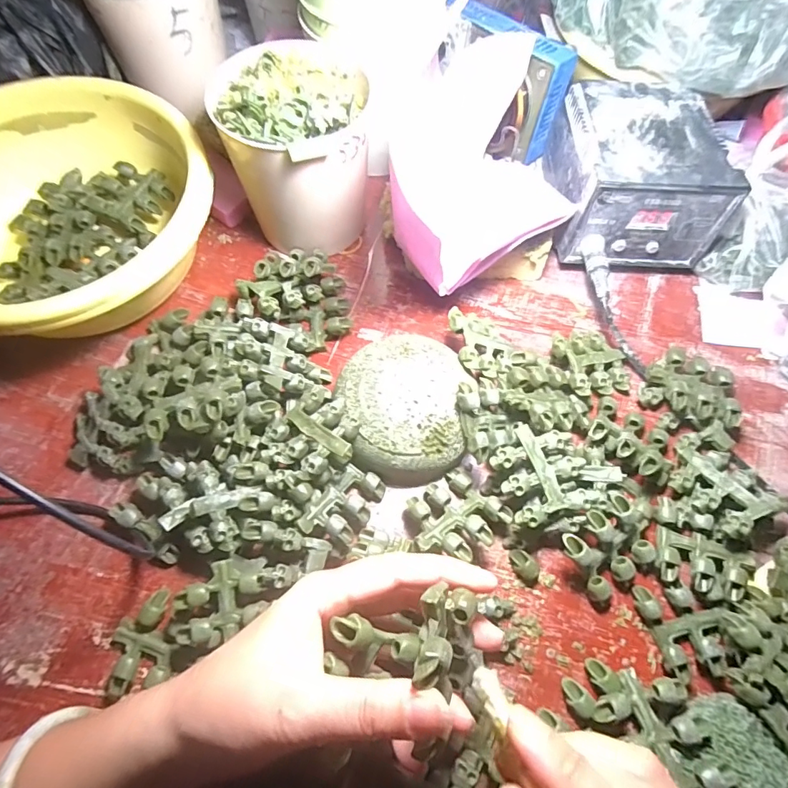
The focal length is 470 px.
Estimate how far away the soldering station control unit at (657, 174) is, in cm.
40.5
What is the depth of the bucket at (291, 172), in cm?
38.0
